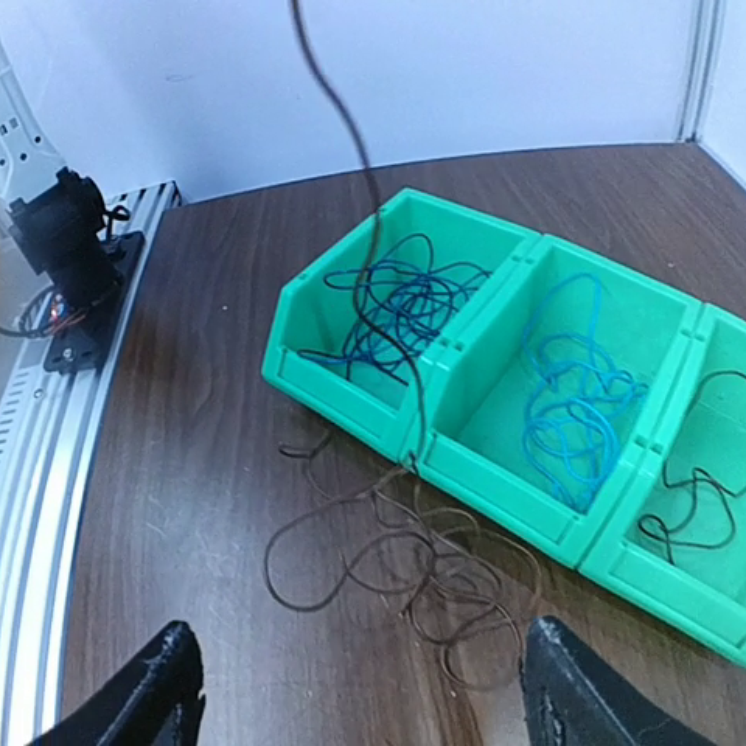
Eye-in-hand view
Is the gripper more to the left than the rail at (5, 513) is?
No
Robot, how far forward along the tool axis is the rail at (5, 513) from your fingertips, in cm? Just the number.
21.1
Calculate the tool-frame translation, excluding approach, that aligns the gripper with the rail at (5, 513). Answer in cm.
left by 28.3, down by 15.9
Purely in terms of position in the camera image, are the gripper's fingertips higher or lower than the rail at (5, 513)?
Lower
